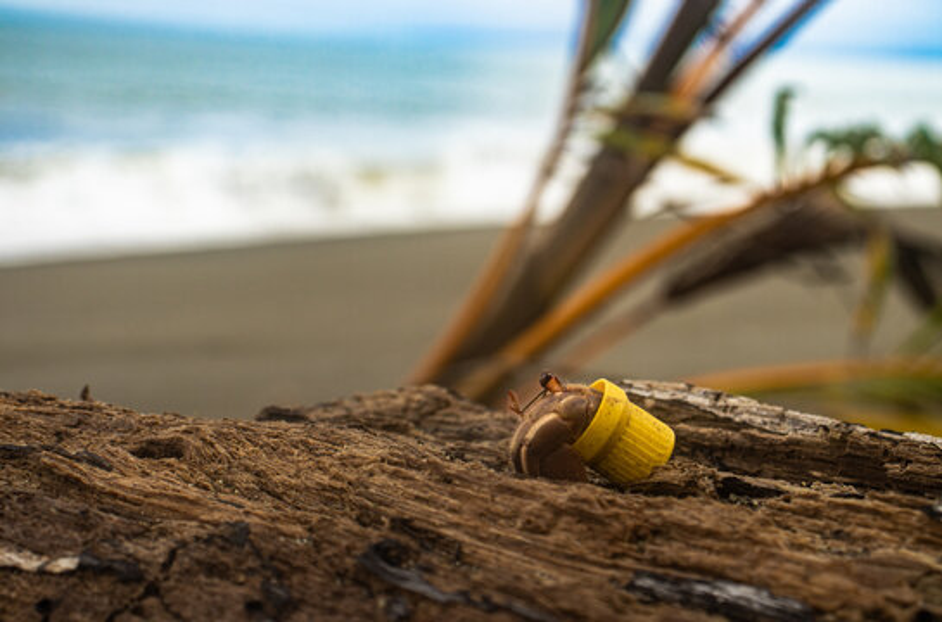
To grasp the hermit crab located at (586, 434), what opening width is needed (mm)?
19
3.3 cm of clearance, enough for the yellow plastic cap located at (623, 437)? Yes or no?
yes
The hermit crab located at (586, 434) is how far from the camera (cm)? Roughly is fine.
28
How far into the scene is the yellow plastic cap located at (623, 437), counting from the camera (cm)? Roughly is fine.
28
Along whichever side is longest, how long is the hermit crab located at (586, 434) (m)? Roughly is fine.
0.03
